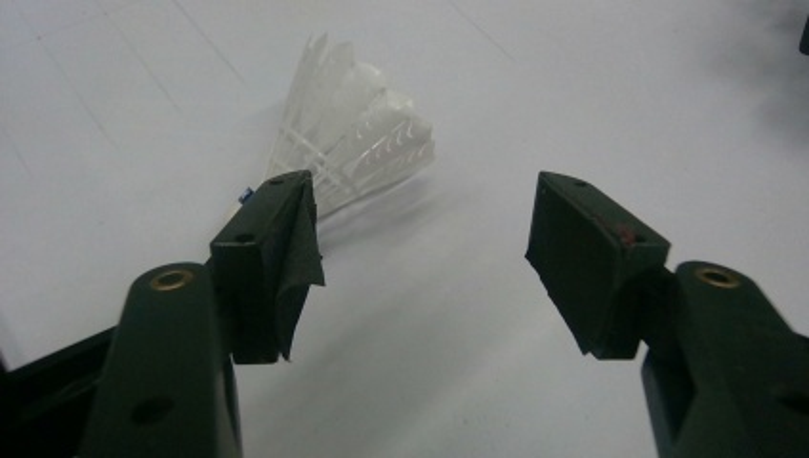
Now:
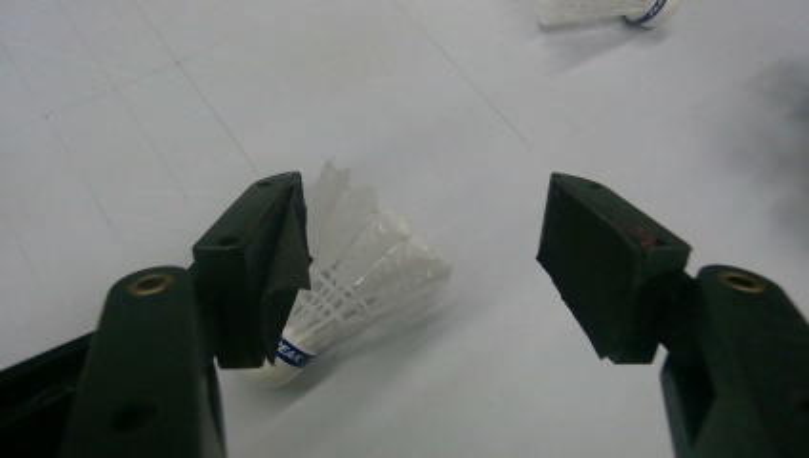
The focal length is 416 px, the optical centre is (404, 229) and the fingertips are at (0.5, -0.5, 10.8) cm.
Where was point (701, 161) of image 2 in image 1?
[683, 70]
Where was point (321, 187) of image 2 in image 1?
[302, 61]
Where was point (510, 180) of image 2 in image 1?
[493, 88]
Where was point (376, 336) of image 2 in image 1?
[364, 226]
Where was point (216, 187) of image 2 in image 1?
[206, 98]
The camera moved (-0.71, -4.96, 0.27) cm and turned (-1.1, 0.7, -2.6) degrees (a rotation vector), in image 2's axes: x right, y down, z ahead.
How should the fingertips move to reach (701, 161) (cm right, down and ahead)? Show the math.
In image 1: (683, 70)
Lens distortion: small
With the camera's turn undone = (683, 70) rotated by (1.1, -0.7, 2.6) degrees = (685, 75)
Parallax in y = 75 − 161 = -86 px
Pixels from centre = 75 − 229 = -154 px
Depth = (focal length × move down − pixels from centre × move ahead) ÷ parallax = (416 × (-4.96) − (-154) × 0.27) ÷ (-86) = (-2063.36 − (-41.58)) ÷ (-86) = -2021.78 ÷ (-86) = 23.5 cm
Right of the camera = (x − centre x) × depth ÷ focal length = (701 − 404) × 23.5 ÷ 416 = 16.8 cm
Down from the camera = (y − centre y) × depth ÷ focal length = (161 − 229) × 23.5 ÷ 416 = -3.8 cm
From the fingertips = (right, down, depth) − fingertips = (16.8, -3.8, 23.5) − (0.5, -0.5, 10.8) = (16.3, -3.3, 12.7) cm
Would the fingertips close on that exact spot? no
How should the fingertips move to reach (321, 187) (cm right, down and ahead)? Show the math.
In image 1: (302, 61)
Lens distortion: small
With the camera's turn undone = (302, 61) rotated by (1.1, -0.7, 2.6) degrees = (304, 46)
Parallax in y = 46 − 187 = -141 px
Pixels from centre = 46 − 229 = -183 px
Depth = (focal length × move down − pixels from centre × move ahead) ÷ parallax = (416 × (-4.96) − (-183) × 0.27) ÷ (-141) = (-2063.36 − (-49.41)) ÷ (-141) = -2013.95 ÷ (-141) = 14.3 cm
Right of the camera = (x − centre x) × depth ÷ focal length = (321 − 404) × 14.3 ÷ 416 = -2.9 cm
Down from the camera = (y − centre y) × depth ÷ focal length = (187 − 229) × 14.3 ÷ 416 = -1.4 cm
From the fingertips = (right, down, depth) − fingertips = (-2.9, -1.4, 14.3) − (0.5, -0.5, 10.8) = (-3.4, -0.9, 3.5) cm
Would the fingertips close on that exact spot? no
